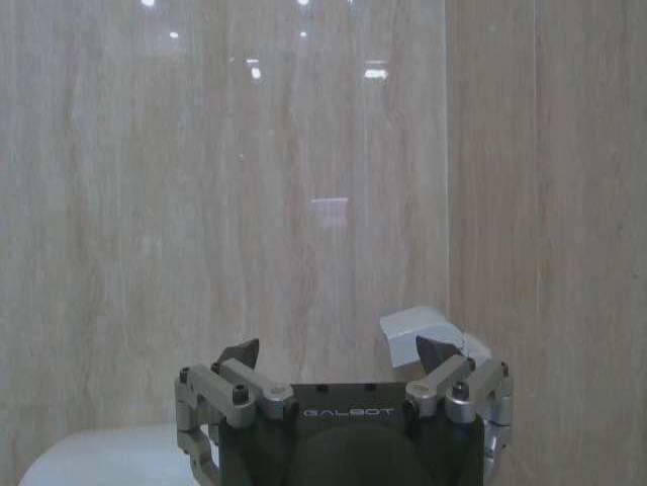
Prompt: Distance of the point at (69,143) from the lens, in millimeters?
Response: About 597mm from the camera.

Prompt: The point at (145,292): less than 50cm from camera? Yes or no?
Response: no

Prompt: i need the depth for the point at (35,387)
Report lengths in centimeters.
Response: Roughly 58.2cm from the viewpoint.

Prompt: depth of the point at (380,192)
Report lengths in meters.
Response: Depth: 0.605m.

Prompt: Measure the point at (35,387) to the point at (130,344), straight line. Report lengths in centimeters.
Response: Around 17.4cm.

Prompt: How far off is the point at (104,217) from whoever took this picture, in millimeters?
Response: 599mm.

